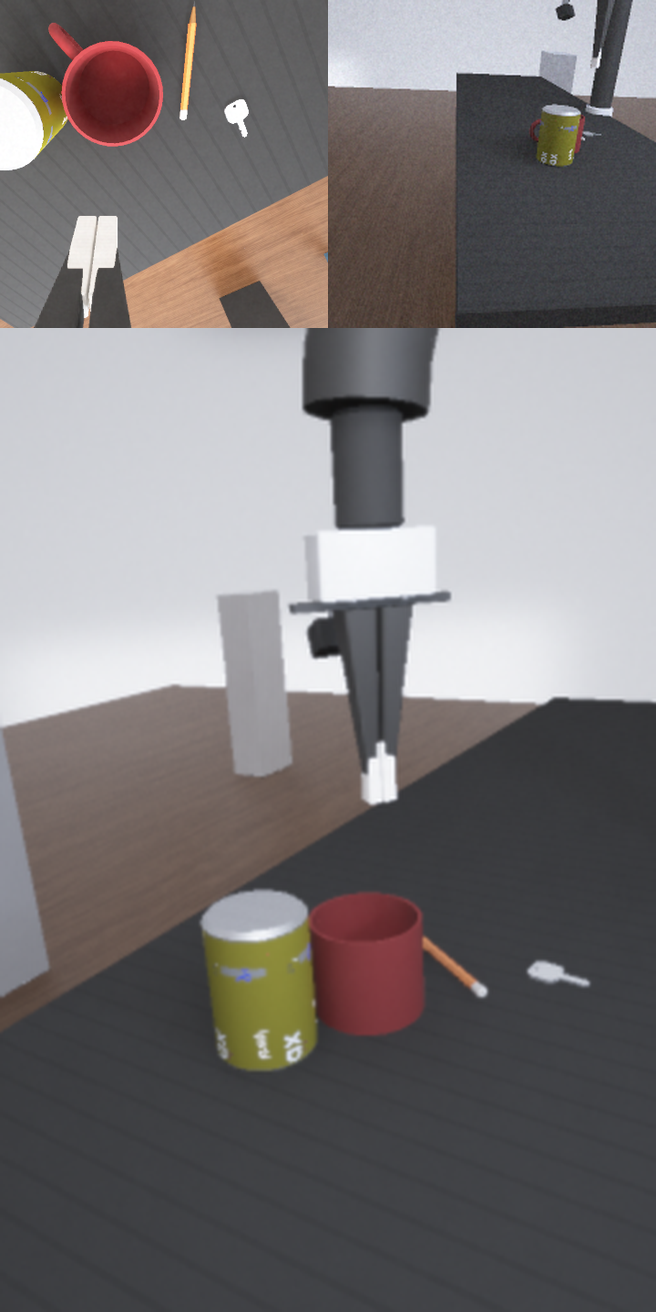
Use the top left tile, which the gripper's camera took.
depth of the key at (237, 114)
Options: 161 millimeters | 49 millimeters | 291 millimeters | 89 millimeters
291 millimeters
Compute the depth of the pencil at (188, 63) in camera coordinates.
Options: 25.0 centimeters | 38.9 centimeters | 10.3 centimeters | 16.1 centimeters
25.0 centimeters
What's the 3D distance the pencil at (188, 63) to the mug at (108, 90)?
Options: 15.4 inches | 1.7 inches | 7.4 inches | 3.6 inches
3.6 inches
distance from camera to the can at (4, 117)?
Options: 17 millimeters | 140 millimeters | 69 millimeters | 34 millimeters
140 millimeters
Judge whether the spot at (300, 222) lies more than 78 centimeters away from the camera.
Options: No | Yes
Yes
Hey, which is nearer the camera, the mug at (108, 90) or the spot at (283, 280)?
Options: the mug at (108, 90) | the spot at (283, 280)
the mug at (108, 90)
